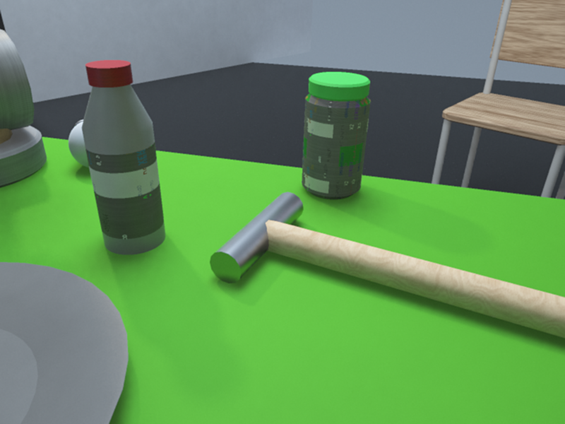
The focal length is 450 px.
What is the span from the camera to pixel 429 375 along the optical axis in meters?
0.263

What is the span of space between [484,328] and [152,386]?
0.691 ft

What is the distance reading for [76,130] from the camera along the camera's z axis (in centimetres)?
48.4

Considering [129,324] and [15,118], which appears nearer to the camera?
[129,324]

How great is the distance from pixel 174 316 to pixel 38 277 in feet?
0.322

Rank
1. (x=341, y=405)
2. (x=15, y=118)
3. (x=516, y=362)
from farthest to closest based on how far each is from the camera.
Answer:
(x=15, y=118), (x=516, y=362), (x=341, y=405)

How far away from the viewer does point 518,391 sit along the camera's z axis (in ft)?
0.836

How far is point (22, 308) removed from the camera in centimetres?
29.2

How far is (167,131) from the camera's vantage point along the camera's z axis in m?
2.789

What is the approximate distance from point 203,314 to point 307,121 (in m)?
0.216

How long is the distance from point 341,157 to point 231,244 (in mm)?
155

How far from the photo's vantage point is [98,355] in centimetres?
25.3

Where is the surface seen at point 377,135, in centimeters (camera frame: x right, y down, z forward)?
(58.8, -47.4, 281.5)

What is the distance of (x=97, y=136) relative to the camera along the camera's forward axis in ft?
1.044

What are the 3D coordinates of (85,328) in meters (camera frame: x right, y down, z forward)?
(-0.118, 0.070, 0.272)

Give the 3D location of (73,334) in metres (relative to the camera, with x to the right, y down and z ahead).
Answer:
(-0.124, 0.073, 0.270)

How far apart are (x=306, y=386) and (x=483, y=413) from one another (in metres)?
0.095

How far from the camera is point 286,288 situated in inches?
13.03

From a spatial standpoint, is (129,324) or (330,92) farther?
(330,92)

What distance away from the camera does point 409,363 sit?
27.1 centimetres

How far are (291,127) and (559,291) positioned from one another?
2.651 meters

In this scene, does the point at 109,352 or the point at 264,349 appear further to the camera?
the point at 264,349

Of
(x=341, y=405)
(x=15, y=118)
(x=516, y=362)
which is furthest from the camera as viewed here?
(x=15, y=118)
